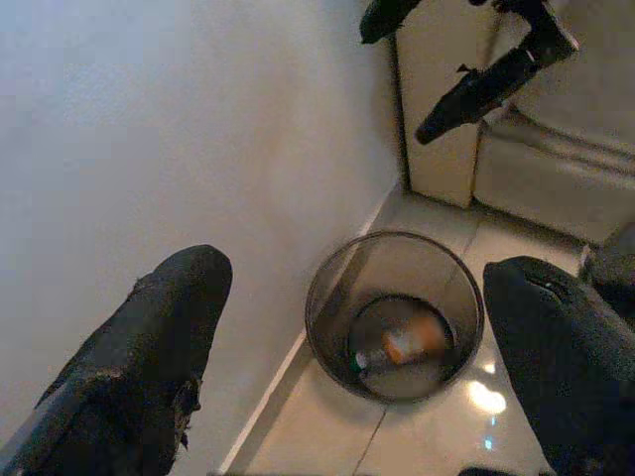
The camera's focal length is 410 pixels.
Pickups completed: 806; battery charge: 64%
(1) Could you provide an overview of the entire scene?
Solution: The camera looks down into the corner of a room, where a dark mesh container holding an item with an orange section rests on glossy, light-coloured tiles. A plain pale wall rises on the left, and cream-coloured surfaces stand in the background. Dark gripper parts intrude from the sides and the top of the frame.
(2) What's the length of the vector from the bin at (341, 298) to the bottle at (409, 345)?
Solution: 0.153 m
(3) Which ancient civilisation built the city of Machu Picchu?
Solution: The Inca civilisation
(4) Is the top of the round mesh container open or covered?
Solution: The top of the container is open.
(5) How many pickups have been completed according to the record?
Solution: The record states that 806 pickups have been completed.
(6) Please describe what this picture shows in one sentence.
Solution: The picture shows a round, dark mesh bin standing on a shiny tiled floor beside a pale wall, with dark gripper fingers at the edges of the view.
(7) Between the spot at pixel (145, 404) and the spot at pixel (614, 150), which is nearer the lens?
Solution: the spot at pixel (145, 404)
